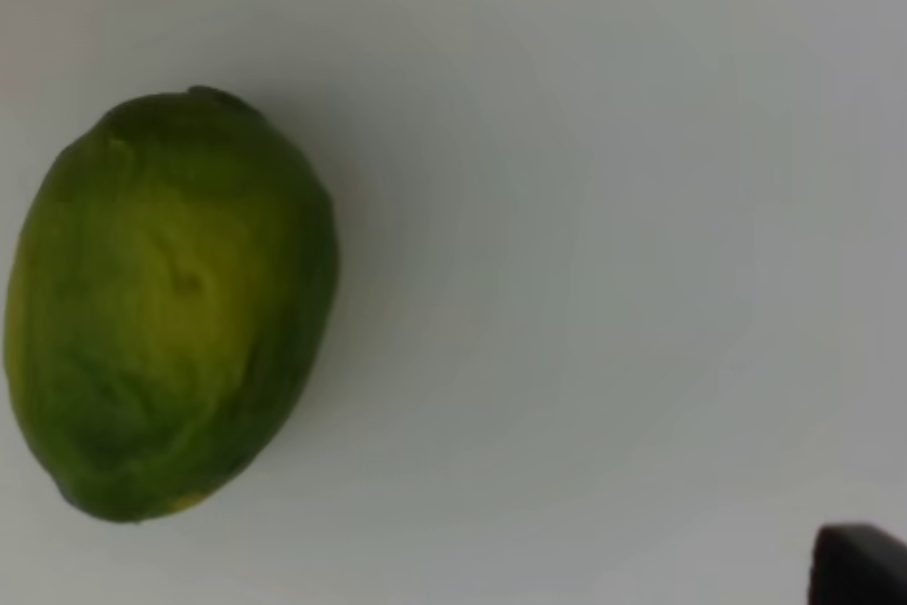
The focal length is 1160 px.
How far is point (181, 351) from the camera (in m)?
0.211
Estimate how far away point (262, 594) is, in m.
0.270
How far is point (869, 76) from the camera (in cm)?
26.9
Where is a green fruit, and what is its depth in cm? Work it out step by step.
Position in the image: (170, 293)
Edges: (98, 515), (230, 96)
Apparent span = sqrt((230 - 98)**2 + (515 - 96)**2) = 439 px
Physical span ~ 8.7 cm
Distance = focal length * physical span / apparent span = 1160 * 8.7 / 439 = 23.0 cm
